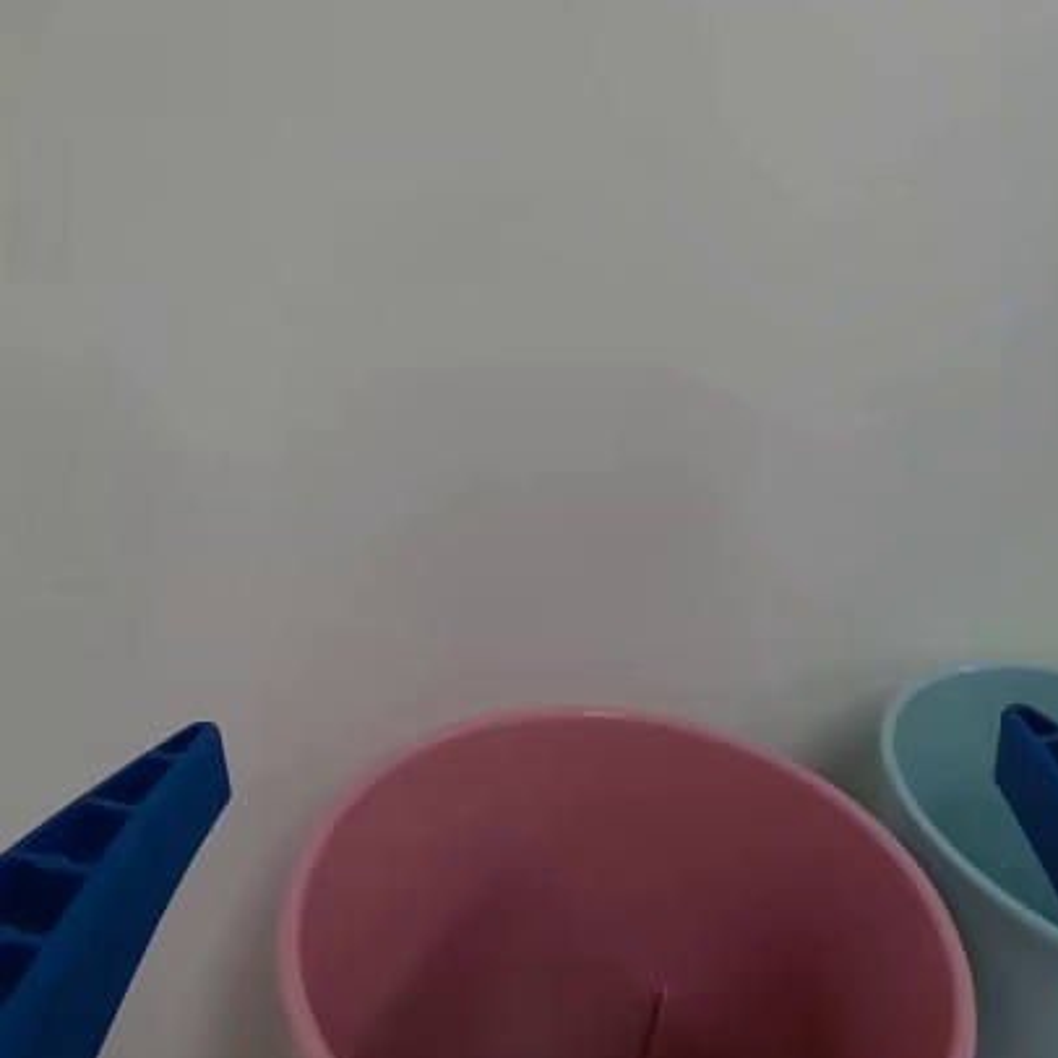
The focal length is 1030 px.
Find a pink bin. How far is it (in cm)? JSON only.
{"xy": [626, 973], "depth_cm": 33.9}
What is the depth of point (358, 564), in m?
0.29
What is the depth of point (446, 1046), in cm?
33.3
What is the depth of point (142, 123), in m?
0.24
